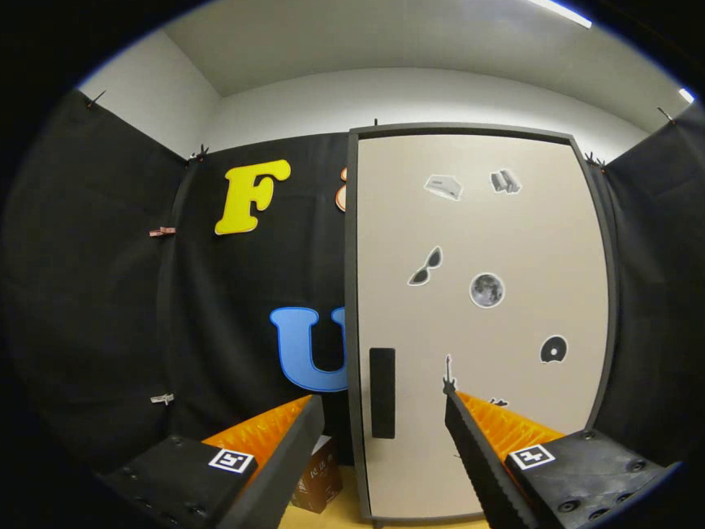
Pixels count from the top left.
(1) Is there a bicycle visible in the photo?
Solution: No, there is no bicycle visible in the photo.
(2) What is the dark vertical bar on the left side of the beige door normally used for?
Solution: It is normally used as a handle for pulling or sliding the door open and closed.
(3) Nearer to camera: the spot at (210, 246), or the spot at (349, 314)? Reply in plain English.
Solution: Looks like the spot at (349, 314).
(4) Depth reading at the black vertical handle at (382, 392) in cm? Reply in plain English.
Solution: Approximately 28.7 cm.
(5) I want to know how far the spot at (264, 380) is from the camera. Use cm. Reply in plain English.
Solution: It's 76.1 cm away.
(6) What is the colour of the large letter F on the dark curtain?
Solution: The large letter F is yellow.
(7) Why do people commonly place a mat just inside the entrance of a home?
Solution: A mat allows people to wipe dirt and moisture from their shoes before walking further inside.
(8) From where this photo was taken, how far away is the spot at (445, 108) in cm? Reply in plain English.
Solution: Roughly 93.4 cm.
